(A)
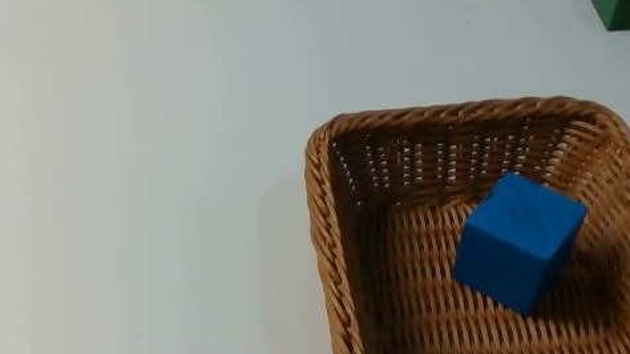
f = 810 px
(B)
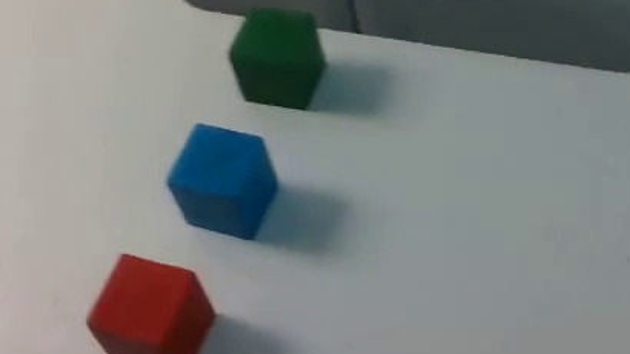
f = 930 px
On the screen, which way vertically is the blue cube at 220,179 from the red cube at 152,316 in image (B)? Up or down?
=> up
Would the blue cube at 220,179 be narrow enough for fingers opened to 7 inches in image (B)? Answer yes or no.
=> Yes
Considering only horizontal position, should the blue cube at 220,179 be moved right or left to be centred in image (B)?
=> right
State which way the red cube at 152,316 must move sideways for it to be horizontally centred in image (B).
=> right
